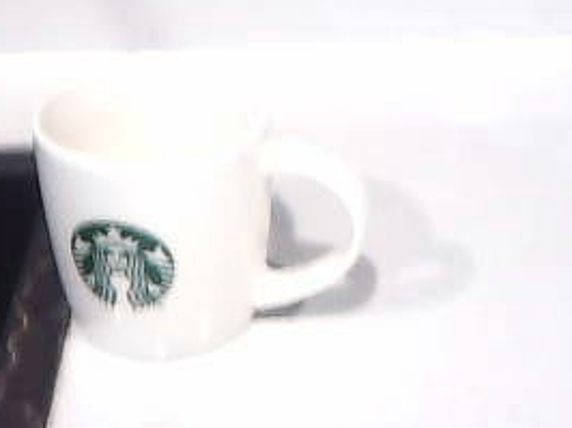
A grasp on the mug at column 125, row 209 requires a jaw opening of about 11 centimeters.
